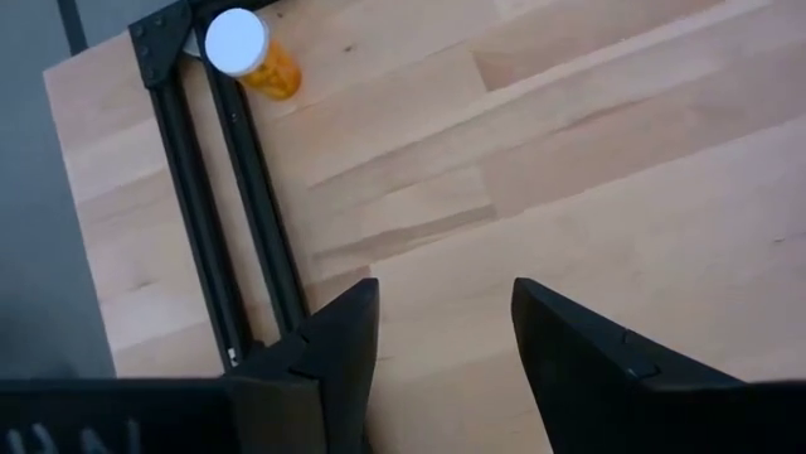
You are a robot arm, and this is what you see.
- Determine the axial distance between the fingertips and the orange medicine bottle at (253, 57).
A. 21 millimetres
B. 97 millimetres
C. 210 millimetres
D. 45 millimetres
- C.
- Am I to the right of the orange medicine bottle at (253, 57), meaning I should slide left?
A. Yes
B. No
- A.
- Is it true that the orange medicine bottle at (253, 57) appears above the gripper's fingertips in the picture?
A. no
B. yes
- B.
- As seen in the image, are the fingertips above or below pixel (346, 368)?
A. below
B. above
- B.
